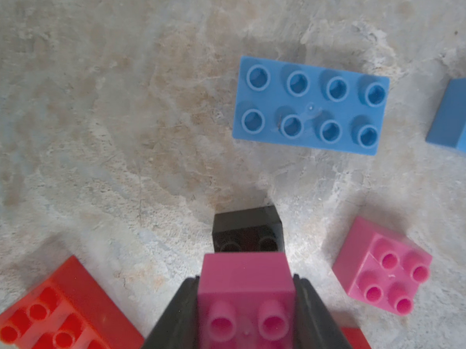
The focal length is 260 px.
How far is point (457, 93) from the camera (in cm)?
11.6
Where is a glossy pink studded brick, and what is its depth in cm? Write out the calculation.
Pixel: (380, 268)
Edges: (366, 302), (398, 233)
Size in pixels = sqrt((398 - 366)**2 + (302 - 233)**2) = 76 px
Real size ~ 3.3 cm
Distance = focal length * real size / size in pixels = 260 * 3.3 / 76 = 11.3 cm
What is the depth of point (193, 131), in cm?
11.7
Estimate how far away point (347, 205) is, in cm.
12.8
